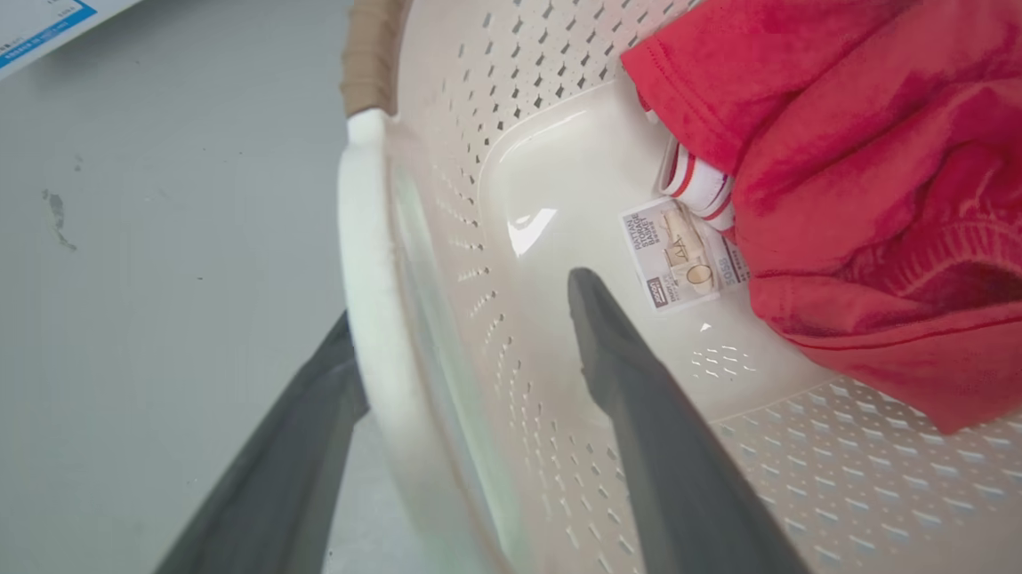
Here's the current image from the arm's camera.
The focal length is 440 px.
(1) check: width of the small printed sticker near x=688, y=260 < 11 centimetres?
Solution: yes
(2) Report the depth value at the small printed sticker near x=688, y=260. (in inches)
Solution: Roughly 10.2 inches.
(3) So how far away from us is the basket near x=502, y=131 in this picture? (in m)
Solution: That's 0.239 metres.
